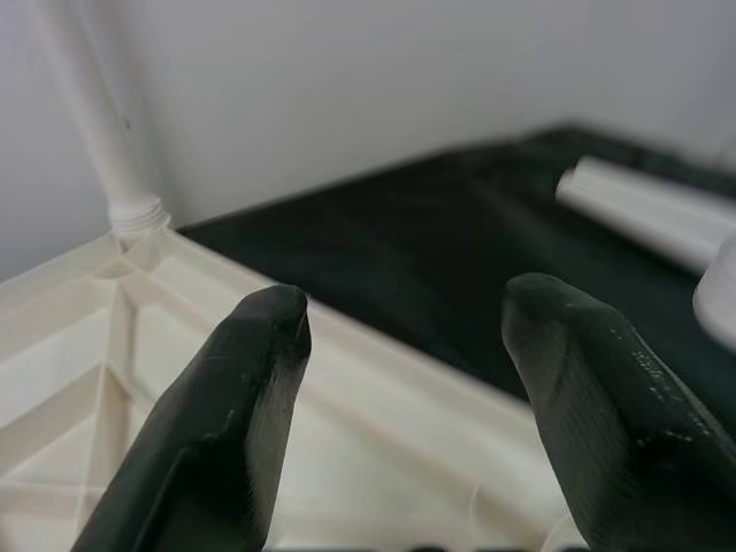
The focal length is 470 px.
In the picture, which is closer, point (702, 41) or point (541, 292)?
point (541, 292)

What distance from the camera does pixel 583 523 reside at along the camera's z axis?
0.229ft

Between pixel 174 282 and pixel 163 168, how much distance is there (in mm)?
122

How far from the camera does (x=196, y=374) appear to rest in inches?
2.56

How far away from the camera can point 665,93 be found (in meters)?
0.853

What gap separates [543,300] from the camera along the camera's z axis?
84 millimetres

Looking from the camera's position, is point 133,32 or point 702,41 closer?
point 133,32

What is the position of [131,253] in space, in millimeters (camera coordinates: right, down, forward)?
(-223, -20, 432)

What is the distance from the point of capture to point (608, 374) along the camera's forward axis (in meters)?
0.063

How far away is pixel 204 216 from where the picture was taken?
50.6cm

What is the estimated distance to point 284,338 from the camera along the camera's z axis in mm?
75

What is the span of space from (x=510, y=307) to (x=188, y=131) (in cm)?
45.3

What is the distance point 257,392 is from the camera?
0.204 ft

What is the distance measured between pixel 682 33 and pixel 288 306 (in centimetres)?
102.3

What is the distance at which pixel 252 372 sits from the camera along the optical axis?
0.065m

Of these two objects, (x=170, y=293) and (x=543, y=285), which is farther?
(x=170, y=293)

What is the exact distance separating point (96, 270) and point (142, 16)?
0.766 ft

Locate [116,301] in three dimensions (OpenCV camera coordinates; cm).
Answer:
(-21.8, 2.3, 39.8)

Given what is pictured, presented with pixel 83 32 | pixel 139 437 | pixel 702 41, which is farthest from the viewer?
pixel 702 41

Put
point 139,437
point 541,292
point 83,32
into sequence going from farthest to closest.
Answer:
1. point 83,32
2. point 541,292
3. point 139,437

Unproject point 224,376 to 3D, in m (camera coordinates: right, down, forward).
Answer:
(-0.020, 0.014, 0.064)

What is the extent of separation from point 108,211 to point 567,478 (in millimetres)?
462

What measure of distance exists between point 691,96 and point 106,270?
1004 millimetres
